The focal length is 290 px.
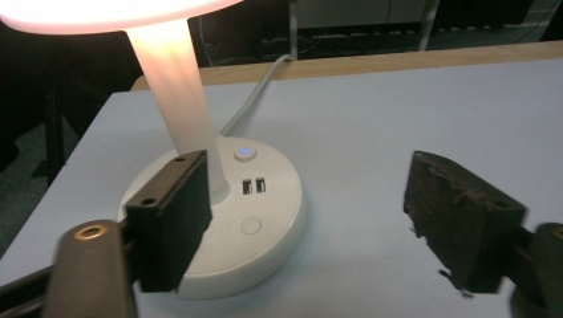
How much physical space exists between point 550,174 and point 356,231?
0.17 m

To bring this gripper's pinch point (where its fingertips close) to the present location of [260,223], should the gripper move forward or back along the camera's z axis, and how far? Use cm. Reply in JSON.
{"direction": "forward", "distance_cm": 5.4}

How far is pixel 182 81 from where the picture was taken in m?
0.12

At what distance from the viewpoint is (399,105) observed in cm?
30.4

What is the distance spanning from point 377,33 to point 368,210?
2.01 m

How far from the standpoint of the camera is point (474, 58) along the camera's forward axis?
40.3 centimetres

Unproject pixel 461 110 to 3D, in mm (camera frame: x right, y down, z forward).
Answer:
(183, -50, 292)

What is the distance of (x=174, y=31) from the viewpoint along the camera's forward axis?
11.2 centimetres

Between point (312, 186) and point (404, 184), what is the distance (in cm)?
7.1

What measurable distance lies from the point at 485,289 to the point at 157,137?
28.1cm

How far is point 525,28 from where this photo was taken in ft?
6.65

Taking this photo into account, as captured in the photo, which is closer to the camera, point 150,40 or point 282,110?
point 150,40

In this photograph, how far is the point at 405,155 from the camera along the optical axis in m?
0.25

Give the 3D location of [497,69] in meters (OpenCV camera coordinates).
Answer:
(0.264, -0.110, 0.350)

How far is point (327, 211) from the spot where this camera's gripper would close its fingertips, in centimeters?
10.2

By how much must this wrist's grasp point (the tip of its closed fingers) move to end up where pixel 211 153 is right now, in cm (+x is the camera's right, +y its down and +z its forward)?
(-4.8, -1.1, 4.4)

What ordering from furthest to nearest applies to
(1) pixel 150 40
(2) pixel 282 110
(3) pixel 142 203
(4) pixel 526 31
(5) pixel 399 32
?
(4) pixel 526 31 > (5) pixel 399 32 > (2) pixel 282 110 > (1) pixel 150 40 > (3) pixel 142 203

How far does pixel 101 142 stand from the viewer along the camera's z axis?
0.28 meters

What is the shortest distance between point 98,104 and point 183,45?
142.8 centimetres

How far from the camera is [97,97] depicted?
127.2 centimetres

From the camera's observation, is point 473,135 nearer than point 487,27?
Yes

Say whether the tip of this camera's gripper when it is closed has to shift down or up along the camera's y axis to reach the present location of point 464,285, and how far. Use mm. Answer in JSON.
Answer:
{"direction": "down", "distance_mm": 25}

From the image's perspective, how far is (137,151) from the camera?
0.886ft

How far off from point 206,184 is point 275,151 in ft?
0.40

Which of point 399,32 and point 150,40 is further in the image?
point 399,32

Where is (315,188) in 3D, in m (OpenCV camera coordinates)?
(0.026, 0.023, 0.224)

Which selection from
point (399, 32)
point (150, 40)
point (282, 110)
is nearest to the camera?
point (150, 40)
